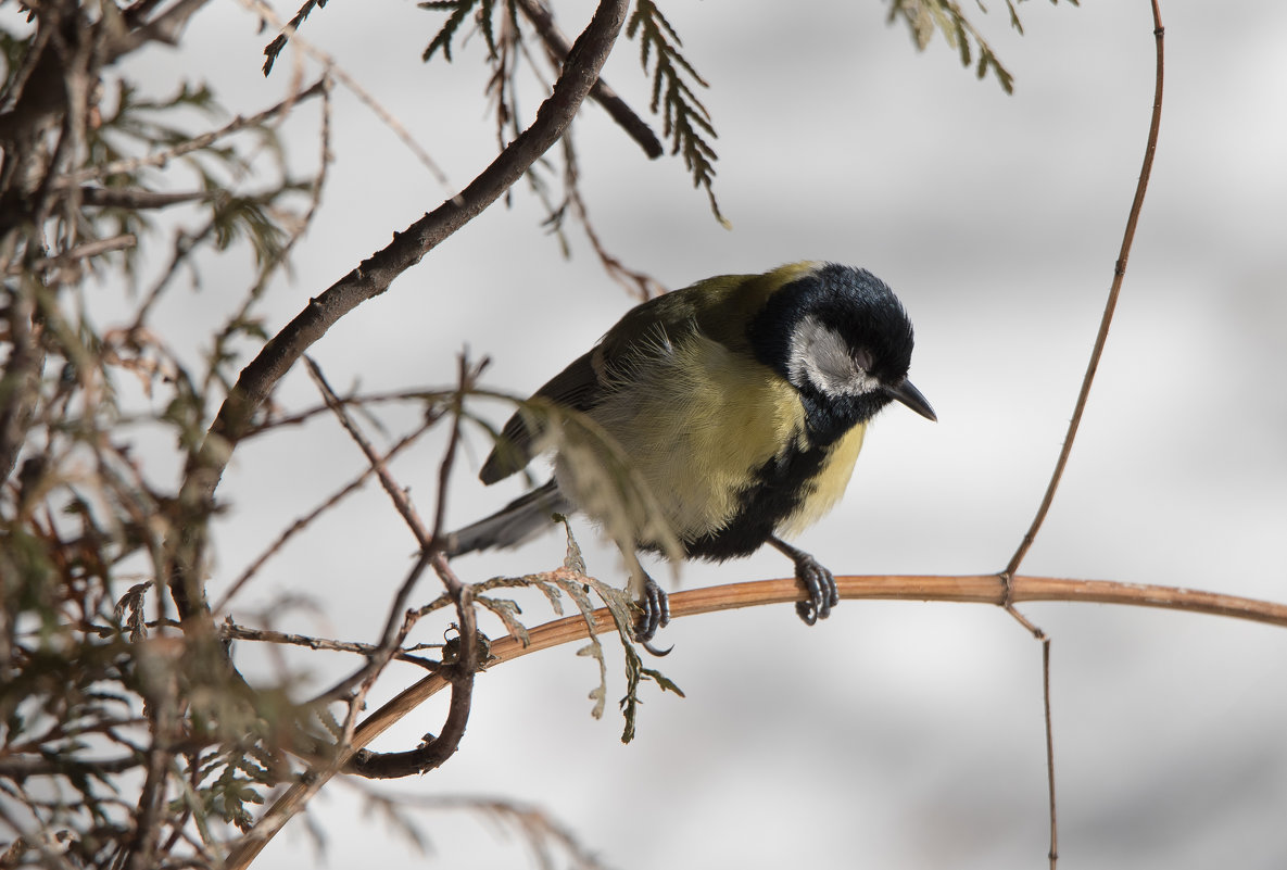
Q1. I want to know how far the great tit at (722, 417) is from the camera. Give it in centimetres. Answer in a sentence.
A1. Measured from the camera, the great tit at (722, 417) is 37 cm away.

